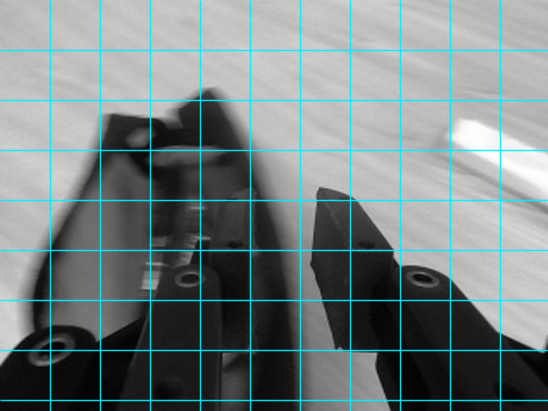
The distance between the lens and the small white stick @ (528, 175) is 8 inches.
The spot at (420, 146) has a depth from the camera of 10 inches.
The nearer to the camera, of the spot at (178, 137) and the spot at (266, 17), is the spot at (178, 137).
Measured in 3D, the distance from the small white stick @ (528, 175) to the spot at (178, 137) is 8 inches.
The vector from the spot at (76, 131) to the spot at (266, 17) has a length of 7 inches.
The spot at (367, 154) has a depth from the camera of 10 inches.
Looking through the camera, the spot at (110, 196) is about 8 inches away.
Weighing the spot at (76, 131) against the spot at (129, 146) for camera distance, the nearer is the spot at (129, 146).
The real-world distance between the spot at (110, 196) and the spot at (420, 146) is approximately 8 inches.
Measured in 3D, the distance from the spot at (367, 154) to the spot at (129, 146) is 6 inches.
